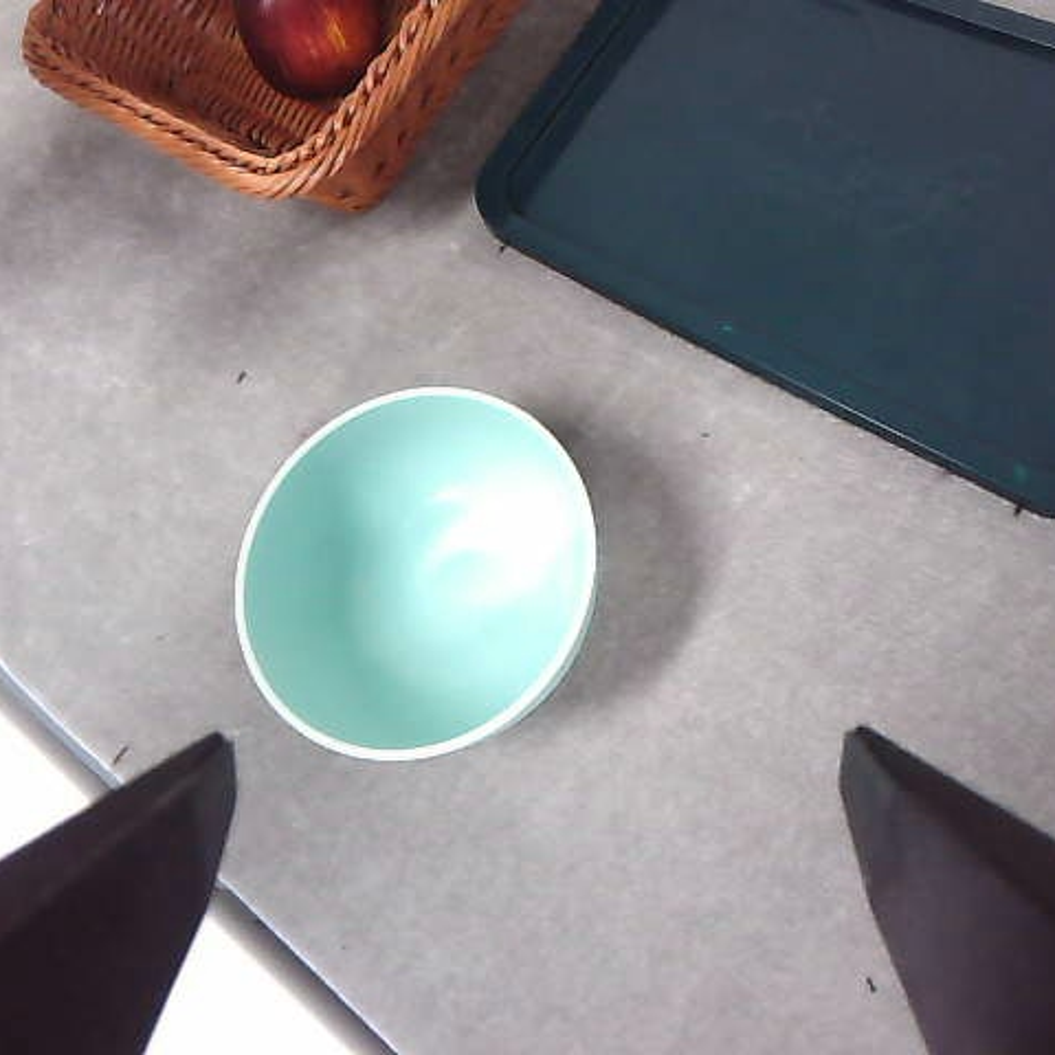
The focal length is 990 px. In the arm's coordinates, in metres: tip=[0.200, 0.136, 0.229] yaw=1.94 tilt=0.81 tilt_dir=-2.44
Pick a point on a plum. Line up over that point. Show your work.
Plum: pixel (311, 34)
Where the gripper would land: (749, 866)
Offset right in the picture ≈ -0.147 m
Offset up in the picture ≈ 0.319 m
Picture right, in the arm's axes = (cos(yaw), sin(yaw)) = (cos(1.94), sin(1.94)) = (-0.361, 0.933)
Picture up, in the arm's axes = (-sin(yaw), cos(yaw)) = (-0.933, -0.361)
Move = offset right × picture right + offset up × picture up = -0.147 × (-0.361, 0.933) + 0.319 × (-0.933, -0.361) = (-0.245, -0.252) m
New position = tip + move = (0.200, 0.136) + (-0.245, -0.252) = (-0.045, -0.116) m
Length of the move = √((-0.245)² + (-0.252)²) = 0.351 m
Lined up before the move (within 0.02 m)? 0.351 ≥ 0.02, so no
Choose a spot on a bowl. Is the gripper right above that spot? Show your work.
Bowl: pixel (418, 574)
Where the gripper would land: (749, 866)
Offset right in the picture ≈ -0.112 m
Offset up in the picture ≈ 0.101 m
Picture right, in the arm's axes = (cos(yaw), sin(yaw)) = (cos(1.94), sin(1.94)) = (-0.361, 0.933)
Picture up, in the arm's axes = (-sin(yaw), cos(yaw)) = (-0.933, -0.361)
Move = offset right × picture right + offset up × picture up = -0.112 × (-0.361, 0.933) + 0.101 × (-0.933, -0.361) = (-0.054, -0.141) m
New position = tip + move = (0.200, 0.136) + (-0.054, -0.141) = (0.146, -0.005) m
Length of the move = √((-0.054)² + (-0.141)²) = 0.151 m
Lined up (within 0.02 m)? 0.151 ≥ 0.02, so no
